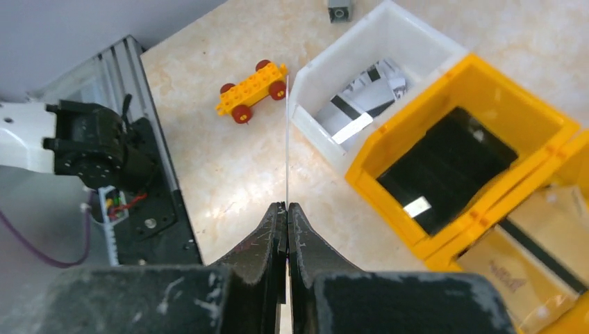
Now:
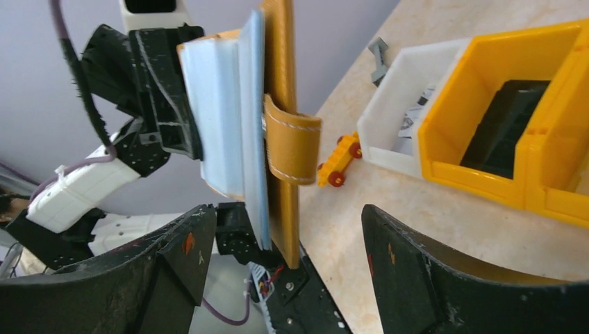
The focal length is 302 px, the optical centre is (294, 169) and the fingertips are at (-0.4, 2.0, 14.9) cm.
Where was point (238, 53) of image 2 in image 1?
out of view
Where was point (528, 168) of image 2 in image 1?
[450, 242]
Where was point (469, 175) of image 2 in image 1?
[391, 206]
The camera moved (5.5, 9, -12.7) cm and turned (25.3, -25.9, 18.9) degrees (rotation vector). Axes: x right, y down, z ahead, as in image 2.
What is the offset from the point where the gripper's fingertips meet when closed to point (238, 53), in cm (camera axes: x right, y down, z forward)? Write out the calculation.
Same point in image 1: out of view, so can't triangulate
Depth ≈ 13.8 cm
Right of the camera = (x - centre x) * depth / focal length = (238 - 294) * 13.8 / 302 = -2.6 cm
Down from the camera = (y - centre y) * depth / focal length = (53 - 169) * 13.8 / 302 = -5.3 cm
Offset = (right, down, depth) - fingertips = (-2.6, -5.3, 13.8) - (-0.4, 2.0, 14.9) = (-2.2, -7.3, -1.1) cm
If I closed now, would that point be between the fingertips? no
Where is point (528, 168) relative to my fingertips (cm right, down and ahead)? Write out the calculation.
Same point in image 1: (450, 242)
Lens distortion: small
Corrected for the turn = (450, 242) rotated by (-25.3, 25.9, -18.9) degrees = (865, 365)
Shift in x = 865 - 528 = 337 px
Pixels from centre = 865 - 294 = 571 px
Depth = (focal length * move right - pixels from centre * move ahead) / shift = (302 * 5.5 - 571 * (-12.7)) / 337 = (1661 - (-7251.7)) / 337 = 8912.7 / 337 = 26.4 cm
Right of the camera ≈ 20.8 cm
Down from the camera ≈ -0.1 cm
Offset = (right, down, depth) - fingertips = (20.8, -0.1, 26.4) - (-0.4, 2.0, 14.9) = (21.2, -2.1, 11.5) cm
If I closed now, would that point be between the fingertips? no
